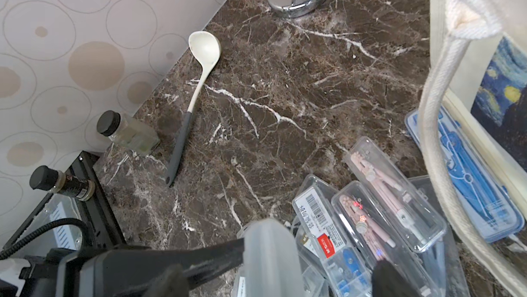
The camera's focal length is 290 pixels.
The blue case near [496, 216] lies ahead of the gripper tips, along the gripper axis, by 166 mm.
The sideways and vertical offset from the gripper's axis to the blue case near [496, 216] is 228 mm right and 139 mm down.
